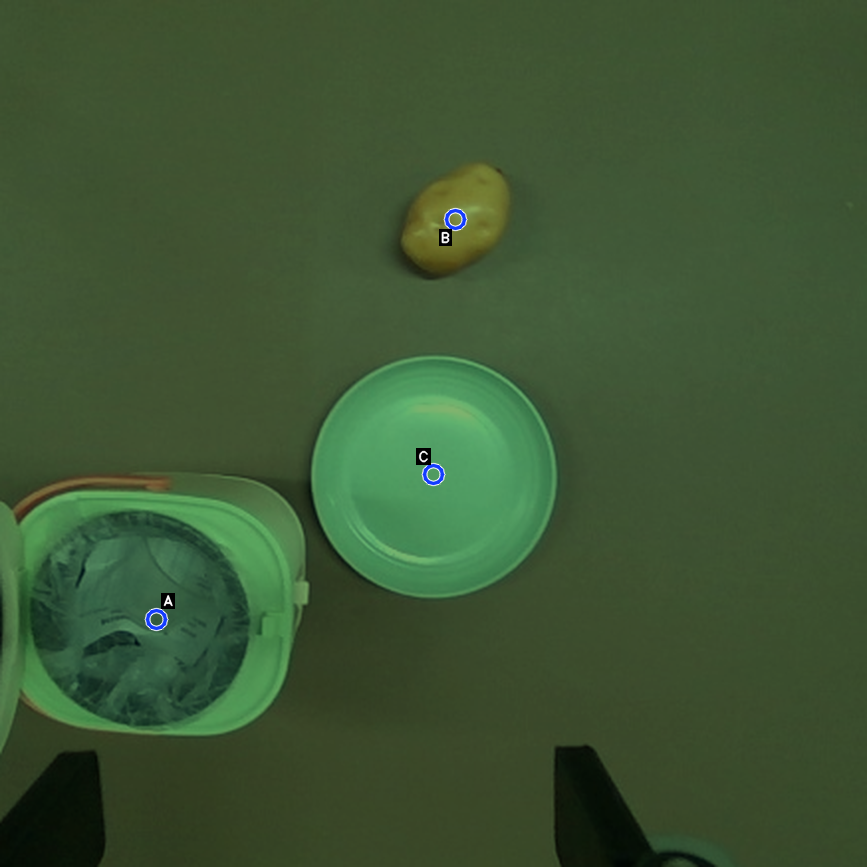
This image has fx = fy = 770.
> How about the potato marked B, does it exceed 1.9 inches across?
yes
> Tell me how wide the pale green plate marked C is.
~7.9 inches
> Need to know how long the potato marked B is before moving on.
~3.8 inches
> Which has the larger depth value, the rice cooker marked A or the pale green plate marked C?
the pale green plate
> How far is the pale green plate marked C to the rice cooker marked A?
~10.5 inches
